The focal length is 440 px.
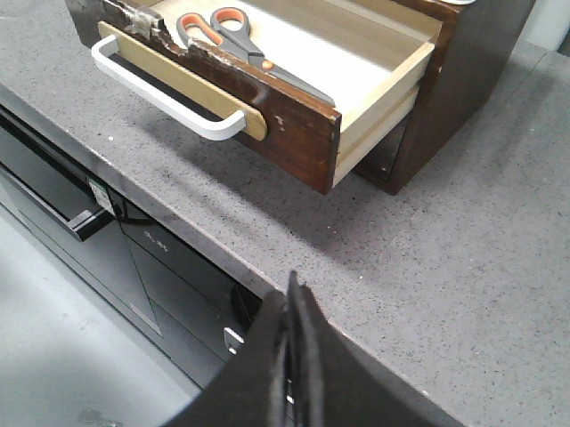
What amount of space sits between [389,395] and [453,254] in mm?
402

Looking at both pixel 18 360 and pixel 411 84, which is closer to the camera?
pixel 411 84

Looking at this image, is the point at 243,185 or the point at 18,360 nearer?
the point at 243,185

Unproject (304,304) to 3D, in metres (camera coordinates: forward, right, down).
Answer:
(0.102, 0.005, 0.024)

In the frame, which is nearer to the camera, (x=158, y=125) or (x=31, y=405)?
(x=158, y=125)

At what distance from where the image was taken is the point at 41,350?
1.185m

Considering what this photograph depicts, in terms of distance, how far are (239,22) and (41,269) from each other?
3.839 feet

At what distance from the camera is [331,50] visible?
1.456 feet

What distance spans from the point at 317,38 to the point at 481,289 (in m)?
0.297

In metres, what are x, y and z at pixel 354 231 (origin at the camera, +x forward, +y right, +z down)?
(0.452, 0.074, 0.029)

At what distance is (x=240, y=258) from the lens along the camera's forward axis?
0.430 metres

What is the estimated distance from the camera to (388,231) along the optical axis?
45.3cm

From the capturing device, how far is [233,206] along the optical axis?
467mm

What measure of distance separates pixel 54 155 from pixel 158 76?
0.314m

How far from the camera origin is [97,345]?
1.198 m

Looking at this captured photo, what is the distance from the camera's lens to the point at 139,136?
529 millimetres

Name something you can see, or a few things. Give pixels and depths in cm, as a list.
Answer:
- tan panel [183,82]: 36.8 cm
- dark wooden cabinet [463,80]: 43.8 cm
- scissors [233,36]: 44.0 cm
- open drawer [294,120]: 31.2 cm

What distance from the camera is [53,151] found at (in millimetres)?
607
